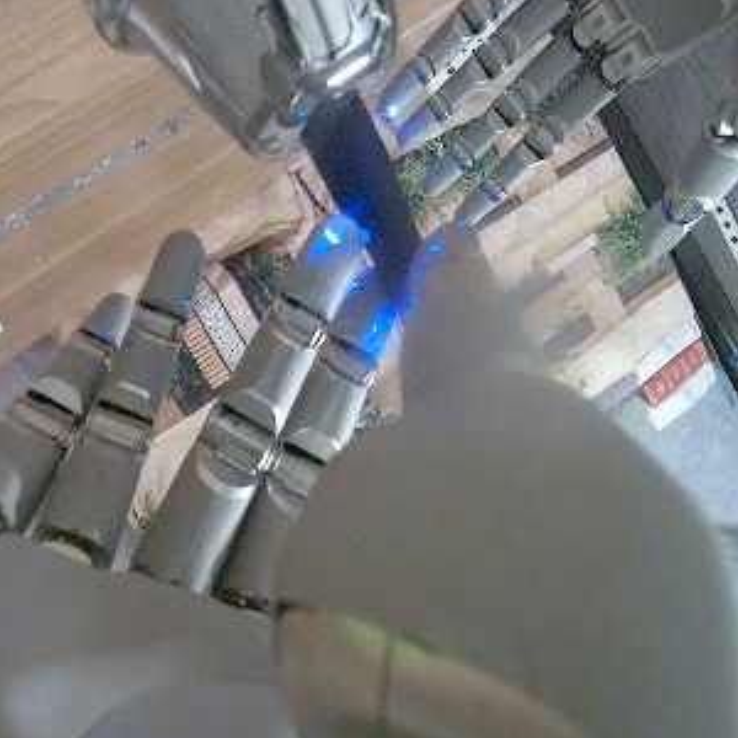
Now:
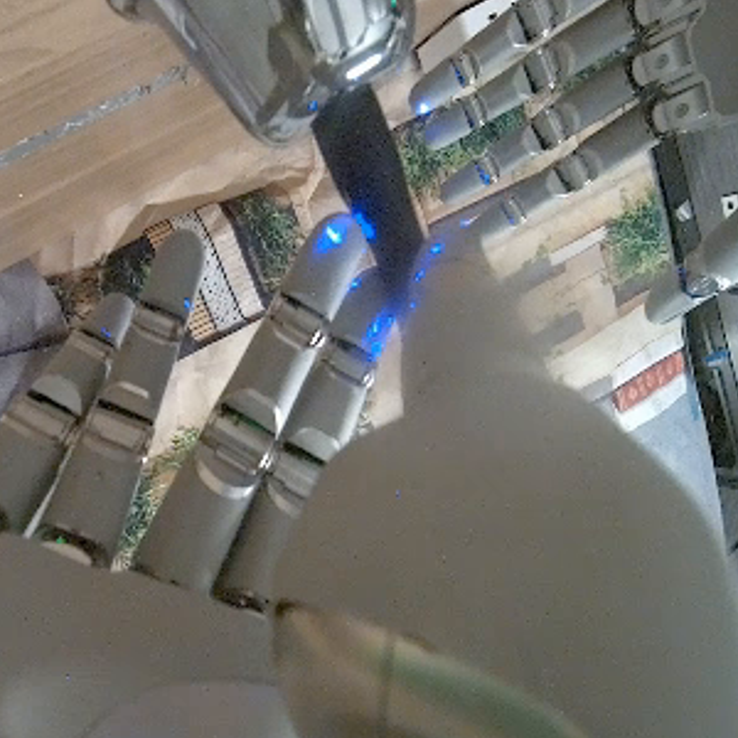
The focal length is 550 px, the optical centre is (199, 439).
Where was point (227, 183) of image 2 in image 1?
[225, 243]
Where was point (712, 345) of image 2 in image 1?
[736, 345]
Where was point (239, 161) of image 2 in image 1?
[234, 223]
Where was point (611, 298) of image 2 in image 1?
[616, 298]
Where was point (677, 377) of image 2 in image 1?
[704, 366]
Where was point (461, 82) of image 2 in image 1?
[422, 81]
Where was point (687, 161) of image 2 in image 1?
[667, 176]
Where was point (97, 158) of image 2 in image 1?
[104, 220]
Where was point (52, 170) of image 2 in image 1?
[65, 232]
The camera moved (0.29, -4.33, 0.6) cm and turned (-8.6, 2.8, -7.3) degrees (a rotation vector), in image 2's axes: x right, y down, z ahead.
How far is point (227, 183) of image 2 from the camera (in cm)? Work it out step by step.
Match in image 1: (225, 243)
Lens distortion: small, but non-square pixels can throw off triangulation
Estimated depth ≈ 57.9 cm
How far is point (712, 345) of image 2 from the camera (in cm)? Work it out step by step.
Match in image 1: (736, 345)
Lens distortion: small
With the camera's turn undone = (736, 345) rotated by (8.6, -2.8, 7.3) degrees = (712, 331)
Disparity in y = 331 - 345 = -14 px
Pixels from centre = 331 - 439 = -108 px
Depth = (focal length × move down - pixels from centre × move ahead) / disparity = (550 × (-4.33) - (-108) × 0.6) / (-14) = (-2381.5 - (-64.8)) / (-14) = -2316.7 / (-14) = 165.5 cm
